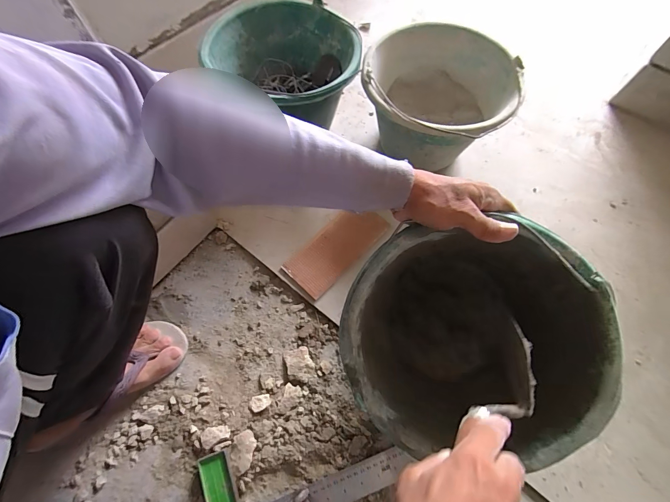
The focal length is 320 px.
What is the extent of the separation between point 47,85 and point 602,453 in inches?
27.52

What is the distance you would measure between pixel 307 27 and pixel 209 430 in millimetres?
720

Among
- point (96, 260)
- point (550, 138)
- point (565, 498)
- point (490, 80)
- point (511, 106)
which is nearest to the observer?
point (96, 260)

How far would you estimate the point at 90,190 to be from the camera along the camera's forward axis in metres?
0.194

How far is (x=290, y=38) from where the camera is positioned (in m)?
0.637

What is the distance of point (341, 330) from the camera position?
35.5cm

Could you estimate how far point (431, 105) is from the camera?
64.9cm

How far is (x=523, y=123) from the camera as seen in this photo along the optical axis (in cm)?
69.8

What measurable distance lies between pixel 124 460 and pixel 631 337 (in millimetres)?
795

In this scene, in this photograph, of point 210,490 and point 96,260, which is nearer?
point 96,260

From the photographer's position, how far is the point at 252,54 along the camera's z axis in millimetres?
638

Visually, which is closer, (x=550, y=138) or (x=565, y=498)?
(x=565, y=498)

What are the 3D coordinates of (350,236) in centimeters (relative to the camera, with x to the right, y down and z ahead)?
(2.8, -2.7, 57.8)

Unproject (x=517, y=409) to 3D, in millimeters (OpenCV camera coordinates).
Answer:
(163, 142, 287)

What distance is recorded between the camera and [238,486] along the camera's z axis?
1.458 feet

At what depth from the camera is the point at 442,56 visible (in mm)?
611

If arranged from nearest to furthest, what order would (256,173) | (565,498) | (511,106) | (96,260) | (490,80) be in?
(96,260)
(256,173)
(565,498)
(511,106)
(490,80)

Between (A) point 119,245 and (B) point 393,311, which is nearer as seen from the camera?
(A) point 119,245

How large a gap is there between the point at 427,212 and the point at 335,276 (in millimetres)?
270

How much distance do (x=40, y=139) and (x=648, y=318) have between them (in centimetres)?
78.0

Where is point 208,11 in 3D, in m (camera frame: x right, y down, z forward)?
(-0.262, -0.494, 0.661)

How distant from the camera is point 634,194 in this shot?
25.08 inches

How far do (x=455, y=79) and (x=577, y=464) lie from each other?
66.0 cm
